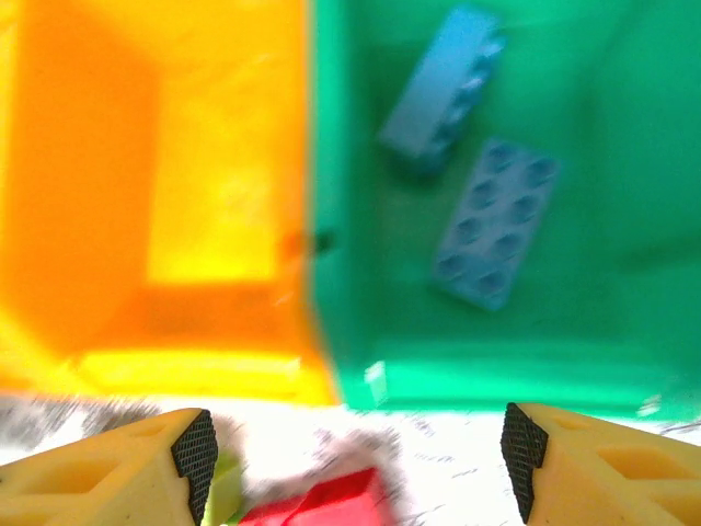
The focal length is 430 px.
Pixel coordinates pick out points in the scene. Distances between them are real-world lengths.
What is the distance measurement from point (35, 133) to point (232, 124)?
0.286ft

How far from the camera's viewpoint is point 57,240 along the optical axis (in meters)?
0.16

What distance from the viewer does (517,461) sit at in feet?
0.28

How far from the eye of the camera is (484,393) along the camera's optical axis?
0.15 metres

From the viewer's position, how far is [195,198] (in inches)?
8.56

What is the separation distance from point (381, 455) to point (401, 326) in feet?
0.19

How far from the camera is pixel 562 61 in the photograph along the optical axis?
189 mm

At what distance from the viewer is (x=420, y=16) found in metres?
0.19

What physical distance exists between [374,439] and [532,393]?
76mm

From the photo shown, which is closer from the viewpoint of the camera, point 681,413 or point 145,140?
point 681,413

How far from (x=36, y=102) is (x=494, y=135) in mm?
183

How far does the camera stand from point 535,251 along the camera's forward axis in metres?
0.18

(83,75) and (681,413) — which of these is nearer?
(681,413)

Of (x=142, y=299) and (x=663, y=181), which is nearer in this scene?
(x=663, y=181)

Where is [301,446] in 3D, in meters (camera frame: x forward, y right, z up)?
(0.195, -0.024, -0.084)

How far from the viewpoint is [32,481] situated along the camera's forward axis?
0.06 metres

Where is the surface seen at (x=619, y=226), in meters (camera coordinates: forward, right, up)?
(0.174, 0.109, 0.015)

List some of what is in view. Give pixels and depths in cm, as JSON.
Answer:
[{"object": "red lego", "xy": [330, 504], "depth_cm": 16.1}]
